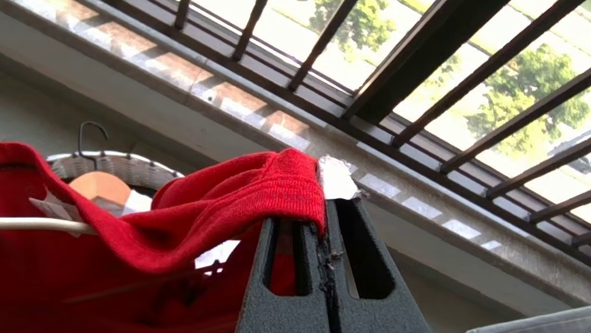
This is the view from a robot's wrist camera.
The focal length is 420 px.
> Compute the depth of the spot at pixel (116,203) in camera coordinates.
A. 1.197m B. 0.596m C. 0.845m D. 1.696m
B. 0.596m
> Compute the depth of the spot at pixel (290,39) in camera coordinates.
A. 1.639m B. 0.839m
B. 0.839m
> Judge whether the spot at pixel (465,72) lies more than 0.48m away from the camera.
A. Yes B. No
A. Yes
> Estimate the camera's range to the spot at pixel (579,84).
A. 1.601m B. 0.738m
B. 0.738m
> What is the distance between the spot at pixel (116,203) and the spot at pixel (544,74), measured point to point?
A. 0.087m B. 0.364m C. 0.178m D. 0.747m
D. 0.747m
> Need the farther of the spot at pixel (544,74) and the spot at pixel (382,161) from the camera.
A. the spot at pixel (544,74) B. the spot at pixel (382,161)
B. the spot at pixel (382,161)
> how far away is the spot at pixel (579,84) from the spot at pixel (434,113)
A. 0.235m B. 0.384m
A. 0.235m
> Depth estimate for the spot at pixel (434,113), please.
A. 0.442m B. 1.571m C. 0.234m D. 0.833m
D. 0.833m
